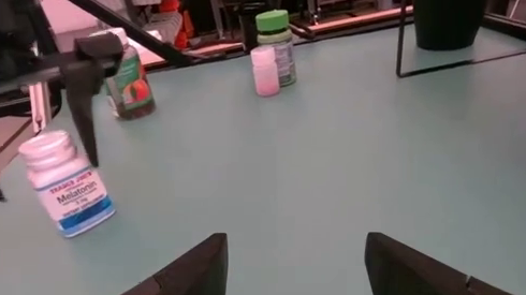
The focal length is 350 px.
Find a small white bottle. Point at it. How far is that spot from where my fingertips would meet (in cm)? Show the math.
Where the fingertips would meet: pixel (296, 245), depth ≈ 10.9 cm
Small white bottle: pixel (61, 173), depth ≈ 27.8 cm
Forward = object depth - fingertip depth = 27.8 - 10.9 = 16.9 cm
Right of the fingertips ≈ -17.2 cm
Down from the fingertips ≈ -2.9 cm
Straight-line distance = √(forward² + right² + down²) = √(16.9² + (-17.2)² + (-2.9)²) = 24.3 cm
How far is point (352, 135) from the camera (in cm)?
36.8
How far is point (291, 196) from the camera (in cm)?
30.2
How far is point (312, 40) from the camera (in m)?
0.65
